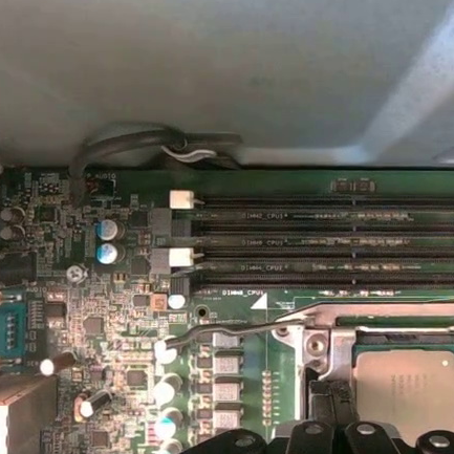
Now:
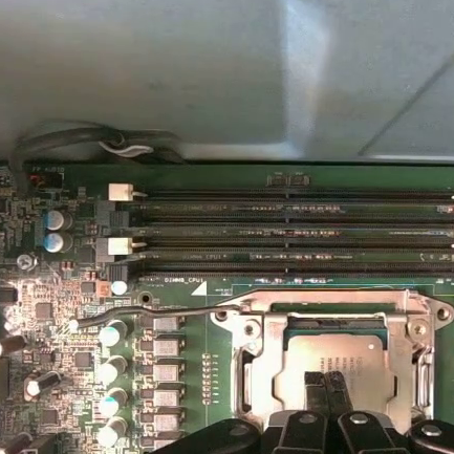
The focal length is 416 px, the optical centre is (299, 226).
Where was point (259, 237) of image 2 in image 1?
[323, 246]
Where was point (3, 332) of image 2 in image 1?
[51, 349]
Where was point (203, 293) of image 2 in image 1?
[264, 306]
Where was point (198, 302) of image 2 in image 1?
[258, 316]
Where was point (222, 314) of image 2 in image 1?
[283, 328]
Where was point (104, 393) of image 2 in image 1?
[158, 414]
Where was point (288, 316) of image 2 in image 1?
[356, 330]
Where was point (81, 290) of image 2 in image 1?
[133, 304]
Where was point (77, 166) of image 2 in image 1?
[128, 172]
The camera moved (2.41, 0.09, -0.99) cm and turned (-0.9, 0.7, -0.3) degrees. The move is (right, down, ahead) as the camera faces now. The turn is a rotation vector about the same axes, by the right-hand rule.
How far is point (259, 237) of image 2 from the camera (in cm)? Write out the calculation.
Same point in image 1: (323, 246)
Lens distortion: small
Corrected for the turn = (323, 246) rotated by (0.9, -0.7, 0.3) degrees = (318, 240)
Disparity in x = 318 - 259 = 59 px
Pixels from centre = 318 - 299 = 19 px
Depth = (focal length * move right - pixels from centre * move ahead) / disparity = (416 * 2.41 - 19 * (-0.99)) / 59 = (1002.56 - (-18.81)) / 59 = 1021.37 / 59 = 17.3 cm
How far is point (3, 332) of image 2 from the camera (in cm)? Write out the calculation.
Same point in image 1: (51, 349)
Lens distortion: small
Corrected for the turn = (51, 349) rotated by (0.9, -0.7, 0.3) degrees = (45, 341)
Disparity in x = 45 - 3 = 42 px
Pixels from centre = 45 - 299 = -254 px
Depth = (focal length * move right - pixels from centre * move ahead) / disparity = (416 * 2.41 - (-254) * (-0.99)) / 42 = (1002.56 - 251.46) / 42 = 751.1 / 42 = 17.9 cm
